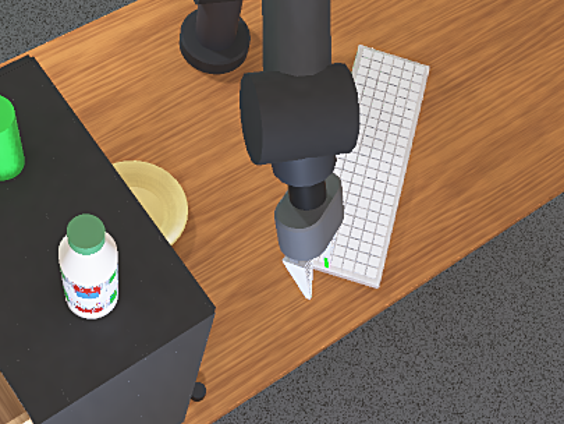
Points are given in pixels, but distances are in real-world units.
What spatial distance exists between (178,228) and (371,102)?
0.409 m

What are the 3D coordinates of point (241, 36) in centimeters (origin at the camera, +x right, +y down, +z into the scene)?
(-6.9, -29.3, 150.7)

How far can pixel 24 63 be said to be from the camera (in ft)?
2.981

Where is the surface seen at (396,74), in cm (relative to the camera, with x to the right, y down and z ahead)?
(19.6, -23.5, 154.8)

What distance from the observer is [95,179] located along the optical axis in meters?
0.865

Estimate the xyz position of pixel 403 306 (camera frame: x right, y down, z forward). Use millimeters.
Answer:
(296, 230, 2148)

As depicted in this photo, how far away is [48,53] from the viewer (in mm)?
1471

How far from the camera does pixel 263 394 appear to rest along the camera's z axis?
199.2cm

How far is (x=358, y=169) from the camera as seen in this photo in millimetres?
1452

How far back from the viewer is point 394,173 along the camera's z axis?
1.460m

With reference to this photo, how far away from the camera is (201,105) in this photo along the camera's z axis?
147.6 centimetres

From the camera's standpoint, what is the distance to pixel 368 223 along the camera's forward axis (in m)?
1.411

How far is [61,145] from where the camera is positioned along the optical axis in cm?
87.5

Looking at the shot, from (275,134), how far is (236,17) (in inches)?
24.89
